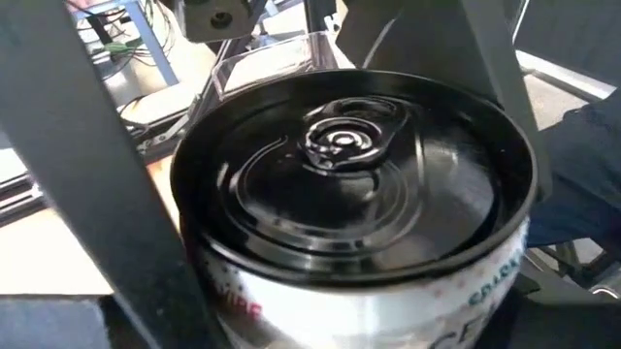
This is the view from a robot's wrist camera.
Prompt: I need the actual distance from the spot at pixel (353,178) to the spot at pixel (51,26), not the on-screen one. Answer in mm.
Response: 59

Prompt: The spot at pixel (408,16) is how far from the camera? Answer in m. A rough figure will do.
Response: 0.09

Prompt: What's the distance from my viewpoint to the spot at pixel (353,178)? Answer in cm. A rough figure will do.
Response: 7

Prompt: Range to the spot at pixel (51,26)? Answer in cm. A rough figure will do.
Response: 4

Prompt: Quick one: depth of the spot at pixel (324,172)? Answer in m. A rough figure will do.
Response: 0.07

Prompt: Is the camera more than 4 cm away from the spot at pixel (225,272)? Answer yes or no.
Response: yes

